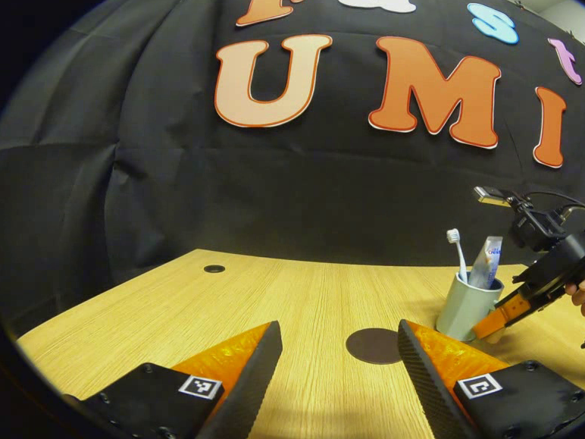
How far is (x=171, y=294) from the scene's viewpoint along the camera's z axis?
0.456m

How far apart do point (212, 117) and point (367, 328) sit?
0.675 metres

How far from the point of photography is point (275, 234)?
68.0 cm

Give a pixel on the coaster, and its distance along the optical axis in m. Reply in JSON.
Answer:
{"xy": [374, 345], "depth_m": 0.319}

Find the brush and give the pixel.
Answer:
(457, 249)

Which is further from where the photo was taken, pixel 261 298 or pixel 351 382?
pixel 261 298

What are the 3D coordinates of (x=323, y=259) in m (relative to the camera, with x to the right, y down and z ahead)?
(0.086, 0.131, 0.684)

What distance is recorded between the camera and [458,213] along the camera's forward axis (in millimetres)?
568

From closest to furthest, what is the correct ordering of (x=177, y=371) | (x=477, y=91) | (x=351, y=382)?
1. (x=177, y=371)
2. (x=351, y=382)
3. (x=477, y=91)

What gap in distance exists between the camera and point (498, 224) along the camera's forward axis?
0.549 metres

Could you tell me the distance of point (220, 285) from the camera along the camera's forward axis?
52.2 cm

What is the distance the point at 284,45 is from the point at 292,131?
290 mm

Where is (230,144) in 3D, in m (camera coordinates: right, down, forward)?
(-0.171, -0.224, 0.609)

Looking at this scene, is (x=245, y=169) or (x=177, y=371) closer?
(x=177, y=371)

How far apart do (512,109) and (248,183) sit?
0.822 m

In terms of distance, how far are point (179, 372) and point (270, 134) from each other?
1.962 feet

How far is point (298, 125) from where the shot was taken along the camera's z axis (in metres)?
0.564

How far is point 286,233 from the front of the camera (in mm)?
673

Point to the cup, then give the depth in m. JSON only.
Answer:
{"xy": [463, 306], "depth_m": 0.282}

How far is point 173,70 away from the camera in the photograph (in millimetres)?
518
